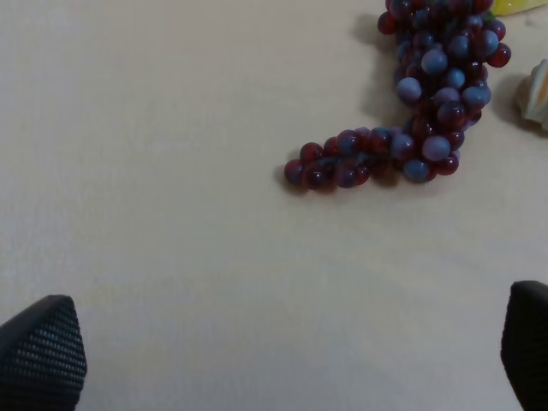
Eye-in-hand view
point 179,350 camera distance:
0.344m
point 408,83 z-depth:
0.404m
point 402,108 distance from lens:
0.435m
